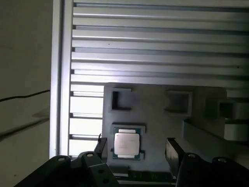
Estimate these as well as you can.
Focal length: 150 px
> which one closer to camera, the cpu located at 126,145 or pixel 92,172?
Pixel 92,172
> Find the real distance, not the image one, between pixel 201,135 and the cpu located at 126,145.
11.7 cm
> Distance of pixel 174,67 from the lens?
27.5 cm
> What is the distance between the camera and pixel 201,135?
20.6 cm
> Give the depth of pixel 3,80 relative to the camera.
109.8 cm
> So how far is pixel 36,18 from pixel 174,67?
119.7 cm
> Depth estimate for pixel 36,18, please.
108.9 cm
